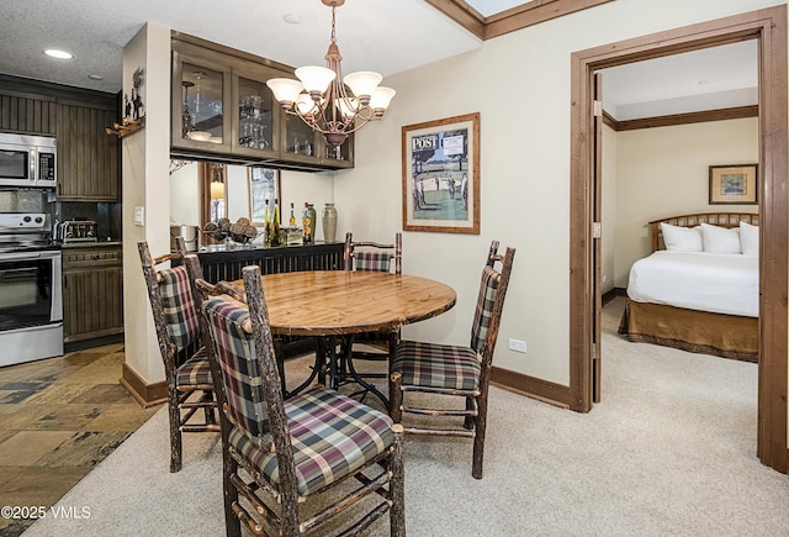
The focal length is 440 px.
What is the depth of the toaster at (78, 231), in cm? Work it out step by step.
Edge pixels: (59, 232), (97, 230)
True size ≈ 37.0 cm
Size in pixels = √((97 - 59)² + (232 - 230)²) = 38 px
Depth = focal length · true size / size in pixels = 440 · 37.0 / 38 = 428.4 cm
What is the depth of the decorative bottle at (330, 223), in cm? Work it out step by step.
Edge pixels: (329, 203), (329, 243)
True size ≈ 39.2 cm
Size in pixels = 243 - 203 = 40 px
Depth = focal length · true size / size in pixels = 440 · 39.2 / 40 = 431.2 cm
